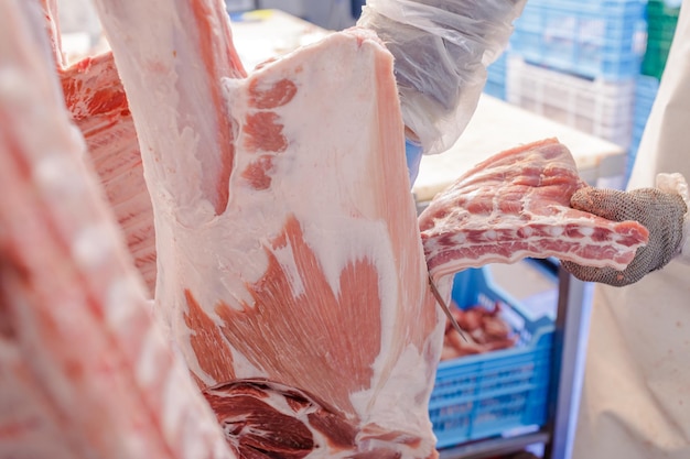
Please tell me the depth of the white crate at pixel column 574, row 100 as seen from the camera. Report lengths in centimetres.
approximately 256.1 centimetres

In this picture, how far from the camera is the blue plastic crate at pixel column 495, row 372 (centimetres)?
approximately 178.8 centimetres

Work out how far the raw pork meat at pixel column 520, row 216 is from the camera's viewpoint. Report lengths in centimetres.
approximately 98.8 centimetres

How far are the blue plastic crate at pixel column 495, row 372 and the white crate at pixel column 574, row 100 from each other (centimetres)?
approximately 102.4 centimetres

